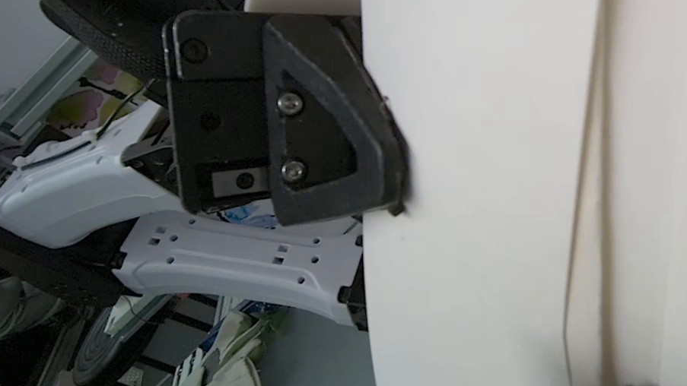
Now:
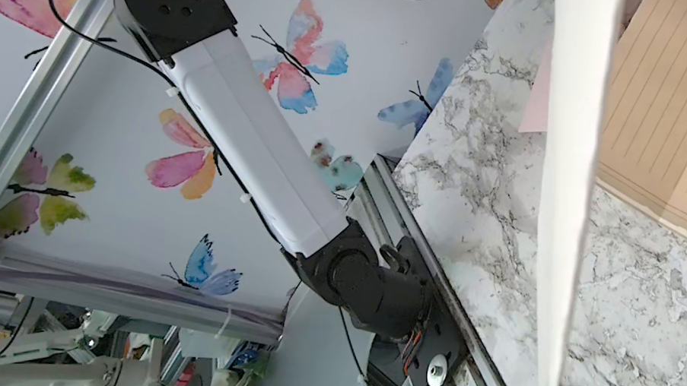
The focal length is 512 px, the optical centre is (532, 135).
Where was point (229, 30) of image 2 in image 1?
moved
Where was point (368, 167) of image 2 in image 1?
hidden
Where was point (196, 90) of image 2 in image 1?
hidden
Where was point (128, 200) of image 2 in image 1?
hidden
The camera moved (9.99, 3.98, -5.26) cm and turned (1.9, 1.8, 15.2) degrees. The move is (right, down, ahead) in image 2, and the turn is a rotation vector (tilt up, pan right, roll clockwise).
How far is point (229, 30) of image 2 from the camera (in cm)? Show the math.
In image 1: it moved, so can't triangulate
Estimated depth ≈ 38.2 cm
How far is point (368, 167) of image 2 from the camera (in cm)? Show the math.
In image 1: hidden, so can't triangulate
Estimated depth ≈ 82.5 cm
